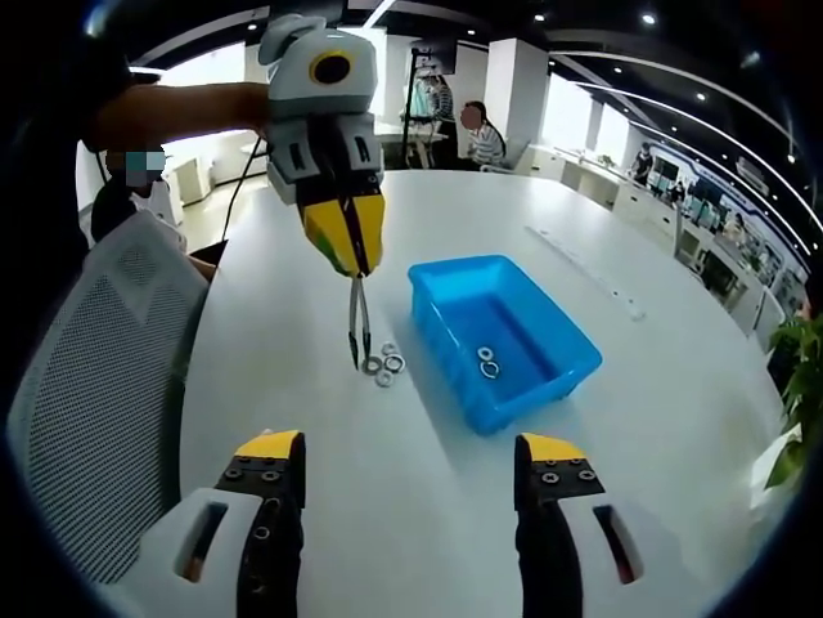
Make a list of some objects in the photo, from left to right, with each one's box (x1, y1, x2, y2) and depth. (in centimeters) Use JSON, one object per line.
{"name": "metal washer", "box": [361, 357, 383, 376], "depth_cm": 23.6}
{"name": "metal washer", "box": [374, 370, 393, 388], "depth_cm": 22.8}
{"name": "metal washer", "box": [383, 354, 406, 375], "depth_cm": 24.1}
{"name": "blue plastic bin", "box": [409, 256, 602, 435], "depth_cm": 30.1}
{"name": "metal washer", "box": [480, 360, 500, 380], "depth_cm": 23.7}
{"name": "grey mesh chair", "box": [481, 139, 530, 175], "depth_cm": 190.3}
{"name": "white power strip", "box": [526, 225, 646, 322], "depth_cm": 32.6}

